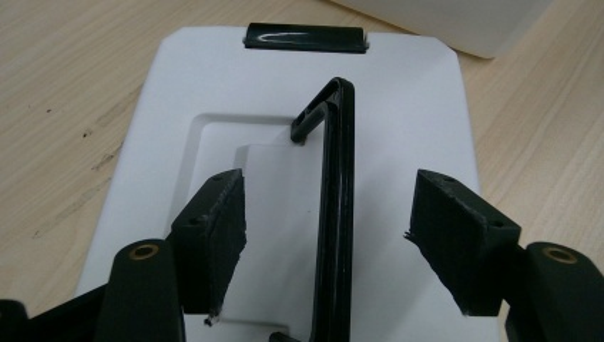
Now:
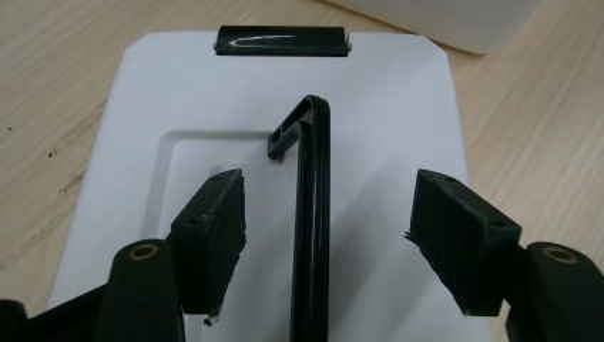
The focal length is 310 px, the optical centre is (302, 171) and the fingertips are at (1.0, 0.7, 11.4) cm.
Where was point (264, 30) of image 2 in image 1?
[289, 28]
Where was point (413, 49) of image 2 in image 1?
[426, 49]
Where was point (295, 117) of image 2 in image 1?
[321, 98]
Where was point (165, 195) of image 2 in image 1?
[194, 174]
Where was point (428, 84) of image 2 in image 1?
[439, 81]
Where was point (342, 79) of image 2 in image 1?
[361, 74]
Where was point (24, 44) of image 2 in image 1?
[65, 36]
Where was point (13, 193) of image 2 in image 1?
[49, 168]
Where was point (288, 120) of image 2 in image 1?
[313, 102]
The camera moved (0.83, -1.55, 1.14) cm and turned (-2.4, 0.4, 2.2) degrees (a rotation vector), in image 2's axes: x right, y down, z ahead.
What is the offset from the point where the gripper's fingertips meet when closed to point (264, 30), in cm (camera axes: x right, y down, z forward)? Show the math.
In image 1: (289, 28)
Lens distortion: small
Corrected for the turn = (289, 28) rotated by (2.4, -0.4, -2.2) degrees = (281, 13)
Disparity in x = 281 - 264 = 17 px
Pixels from centre = 281 - 302 = -21 px
Depth = (focal length × move right - pixels from centre × move ahead) / disparity = (310 × 0.83 - (-21) × 1.14) / 17 = (257.3 - (-23.94)) / 17 = 281.24 / 17 = 16.5 cm
Right of the camera = (x - centre x) × depth / focal length = (264 - 302) × 16.5 / 310 = -2.0 cm
Down from the camera = (y - centre y) × depth / focal length = (30 - 171) × 16.5 / 310 = -7.5 cm
From the fingertips = (right, down, depth) - fingertips = (-2.0, -7.5, 16.5) - (1.0, 0.7, 11.4) = (-3.0, -8.2, 5.1) cm
Is that point where the fingertips would close? no
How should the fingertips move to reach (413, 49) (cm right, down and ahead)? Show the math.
In image 1: (426, 49)
Lens distortion: small
Corrected for the turn = (426, 49) rotated by (2.4, -0.4, -2.2) degrees = (421, 29)
Disparity in y = 29 - 49 = -20 px
Pixels from centre = 29 - 171 = -142 px
Depth = (focal length × move down - pixels from centre × move ahead) / disparity = (310 × (-1.55) - (-142) × 1.14) / (-20) = (-480.5 - (-161.88)) / (-20) = -318.62 / (-20) = 15.9 cm
Right of the camera = (x - centre x) × depth / focal length = (413 - 302) × 15.9 / 310 = 5.7 cm
Down from the camera = (y - centre y) × depth / focal length = (49 - 171) × 15.9 / 310 = -6.3 cm
From the fingertips = (right, down, depth) - fingertips = (5.7, -6.3, 15.9) - (1.0, 0.7, 11.4) = (4.7, -7.0, 4.5) cm
Is that point where the fingertips would close? no
